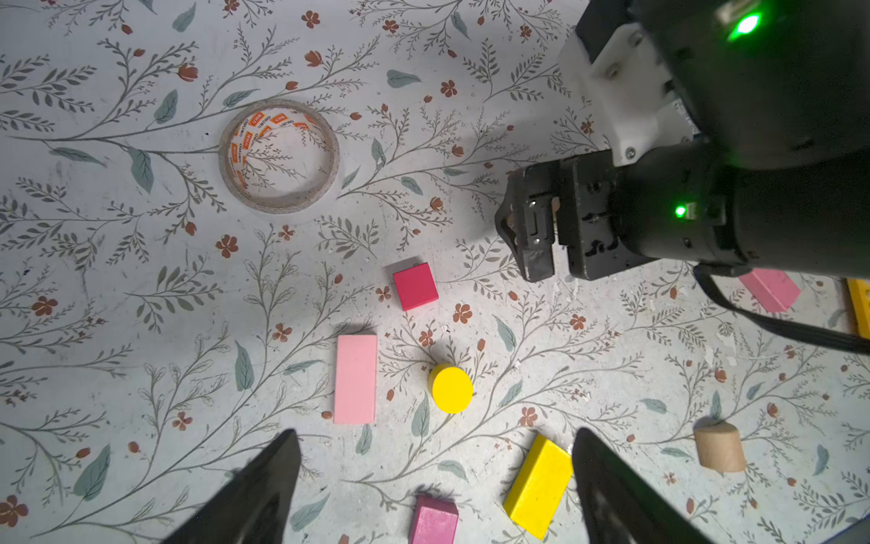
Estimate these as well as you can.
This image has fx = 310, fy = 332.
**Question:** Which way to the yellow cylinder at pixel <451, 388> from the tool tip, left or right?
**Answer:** Right!

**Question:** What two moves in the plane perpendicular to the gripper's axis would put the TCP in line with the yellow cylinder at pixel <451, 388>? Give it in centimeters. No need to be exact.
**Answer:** You'd move 1 cm to the right and 8 cm down.

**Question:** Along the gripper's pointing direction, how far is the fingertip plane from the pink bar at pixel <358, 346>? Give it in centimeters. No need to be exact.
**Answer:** That'd be 12 cm.

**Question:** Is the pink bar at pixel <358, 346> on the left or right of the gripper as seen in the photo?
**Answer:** The pink bar at pixel <358, 346>? left.

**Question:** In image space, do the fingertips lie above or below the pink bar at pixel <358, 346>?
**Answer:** The fingertips appear below the pink bar at pixel <358, 346> in the 2D image.

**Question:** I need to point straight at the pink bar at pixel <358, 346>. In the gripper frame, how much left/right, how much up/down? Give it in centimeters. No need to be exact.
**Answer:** The in-plane displacement from the gripper axis to the pink bar at pixel <358, 346> amounts to 6 cm to the left and 6 cm down.

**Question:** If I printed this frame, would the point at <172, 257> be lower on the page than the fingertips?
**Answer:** No.

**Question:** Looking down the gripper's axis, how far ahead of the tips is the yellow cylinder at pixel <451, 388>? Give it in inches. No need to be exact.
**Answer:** 4 in or so.

